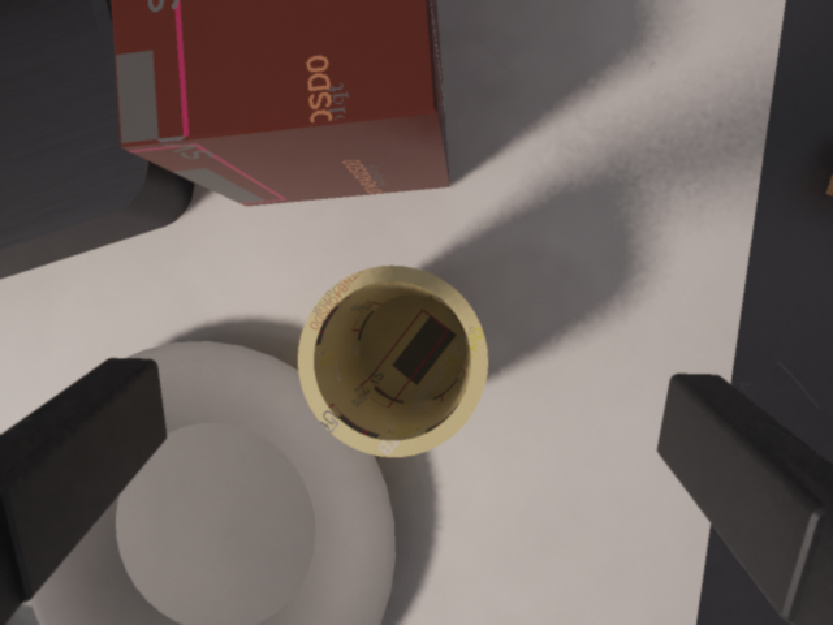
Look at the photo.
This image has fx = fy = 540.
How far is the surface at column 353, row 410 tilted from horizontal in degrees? 89
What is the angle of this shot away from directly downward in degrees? 6
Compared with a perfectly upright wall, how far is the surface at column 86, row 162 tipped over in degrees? 90
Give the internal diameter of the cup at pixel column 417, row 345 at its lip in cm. 4.2
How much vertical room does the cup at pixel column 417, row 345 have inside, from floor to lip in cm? 5.2
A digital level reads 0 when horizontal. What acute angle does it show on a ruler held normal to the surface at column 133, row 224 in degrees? 0
